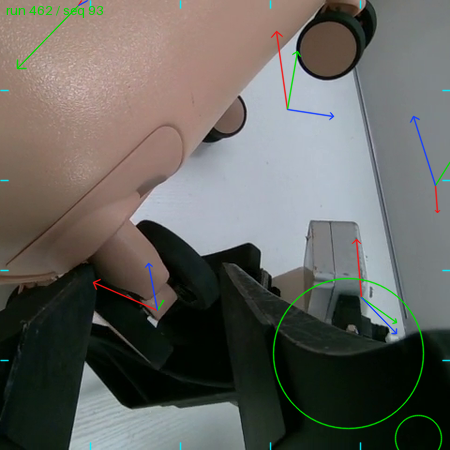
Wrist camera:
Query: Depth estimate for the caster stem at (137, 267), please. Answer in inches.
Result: about 6in
